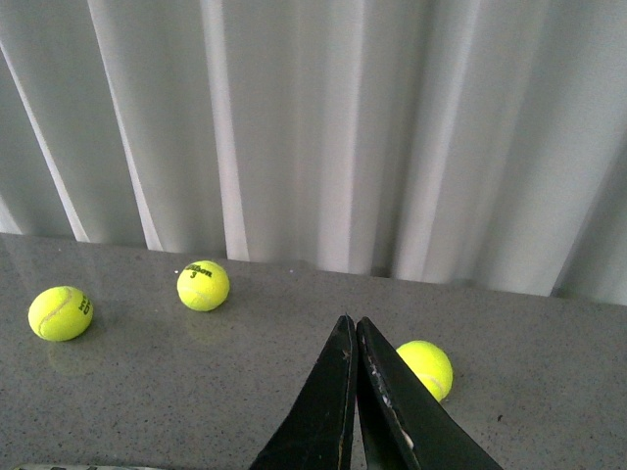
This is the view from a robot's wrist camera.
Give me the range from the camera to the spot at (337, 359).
Around 8 cm.
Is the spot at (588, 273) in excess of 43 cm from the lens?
Yes.
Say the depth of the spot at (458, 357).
Roughly 49 cm.
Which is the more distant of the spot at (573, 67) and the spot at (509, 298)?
I'd go with the spot at (509, 298).
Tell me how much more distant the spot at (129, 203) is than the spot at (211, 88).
15 cm more distance.
